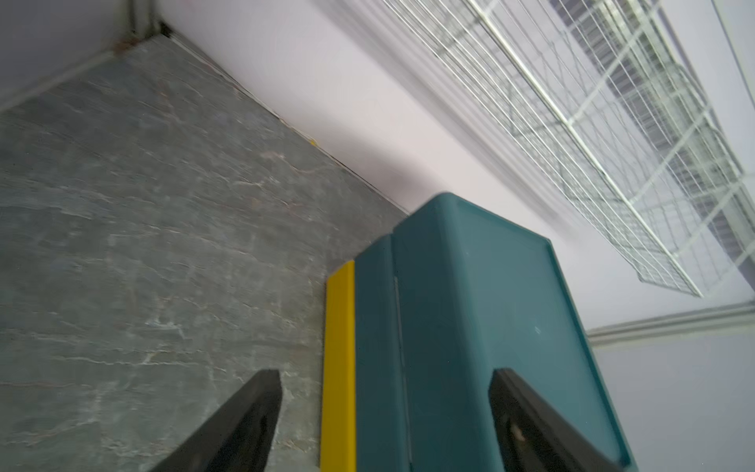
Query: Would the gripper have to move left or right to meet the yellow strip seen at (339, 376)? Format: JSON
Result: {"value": "left"}
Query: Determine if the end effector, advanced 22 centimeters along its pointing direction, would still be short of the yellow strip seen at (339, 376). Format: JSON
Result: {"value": false}
